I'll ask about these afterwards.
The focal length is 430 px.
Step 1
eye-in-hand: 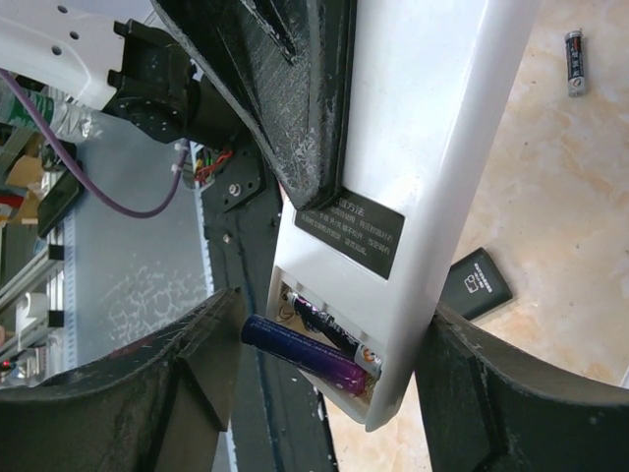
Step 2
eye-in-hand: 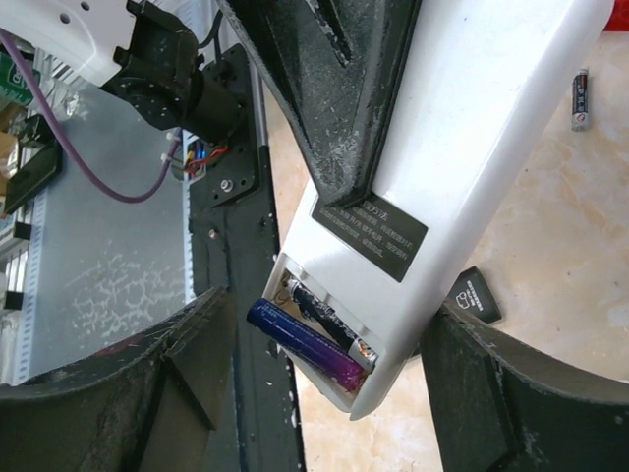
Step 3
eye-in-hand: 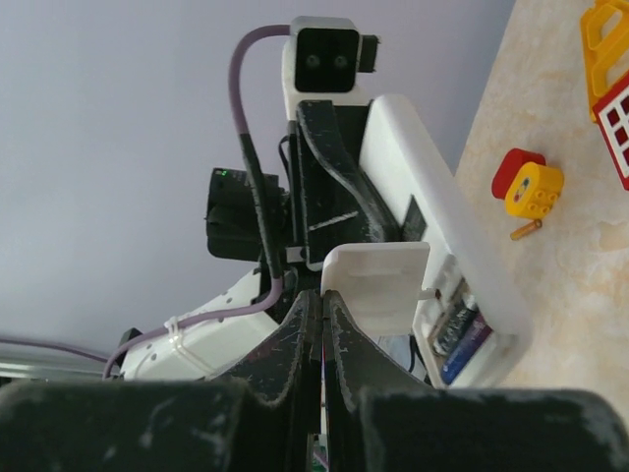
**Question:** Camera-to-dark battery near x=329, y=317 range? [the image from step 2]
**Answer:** Roughly 13.3 centimeters.

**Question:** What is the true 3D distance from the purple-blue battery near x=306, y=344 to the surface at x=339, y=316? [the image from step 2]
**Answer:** Roughly 1.5 centimeters.

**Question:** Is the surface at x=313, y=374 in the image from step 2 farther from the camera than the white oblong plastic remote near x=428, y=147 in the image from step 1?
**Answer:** Yes.

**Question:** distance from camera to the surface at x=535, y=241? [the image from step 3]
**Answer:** Roughly 46.9 centimeters.

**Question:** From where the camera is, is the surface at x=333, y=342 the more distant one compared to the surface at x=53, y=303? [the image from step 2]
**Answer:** No.

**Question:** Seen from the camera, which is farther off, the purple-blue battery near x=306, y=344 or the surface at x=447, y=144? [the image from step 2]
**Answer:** The purple-blue battery near x=306, y=344.

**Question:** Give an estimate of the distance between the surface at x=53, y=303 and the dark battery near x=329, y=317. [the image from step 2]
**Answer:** Roughly 63.8 centimeters.

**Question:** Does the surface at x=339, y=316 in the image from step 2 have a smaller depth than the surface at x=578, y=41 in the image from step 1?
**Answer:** Yes.

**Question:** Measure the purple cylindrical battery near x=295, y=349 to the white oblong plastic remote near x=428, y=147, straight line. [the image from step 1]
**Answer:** Roughly 7.3 centimeters.

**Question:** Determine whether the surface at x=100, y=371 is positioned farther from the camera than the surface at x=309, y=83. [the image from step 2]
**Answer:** No.

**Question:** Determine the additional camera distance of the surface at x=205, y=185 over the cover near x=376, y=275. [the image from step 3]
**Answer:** Roughly 56.5 centimeters.

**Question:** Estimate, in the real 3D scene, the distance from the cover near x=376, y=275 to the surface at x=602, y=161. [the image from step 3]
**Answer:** Roughly 37.2 centimeters.

